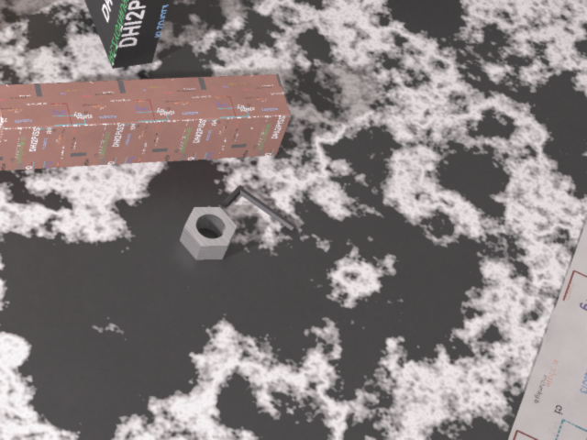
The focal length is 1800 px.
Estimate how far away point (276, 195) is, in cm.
127.9
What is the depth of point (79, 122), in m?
1.21
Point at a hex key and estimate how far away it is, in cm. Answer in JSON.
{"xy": [259, 204], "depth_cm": 126.6}
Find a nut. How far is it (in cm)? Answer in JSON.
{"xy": [212, 223], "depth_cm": 124.2}
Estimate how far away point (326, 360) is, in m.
1.21
